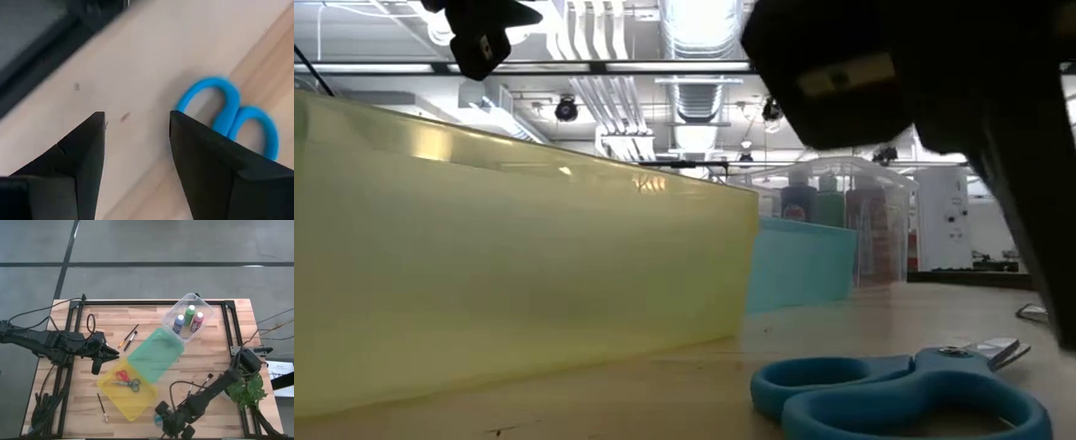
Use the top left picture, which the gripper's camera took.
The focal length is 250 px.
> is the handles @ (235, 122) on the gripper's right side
yes
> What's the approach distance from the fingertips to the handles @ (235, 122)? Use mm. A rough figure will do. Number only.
17
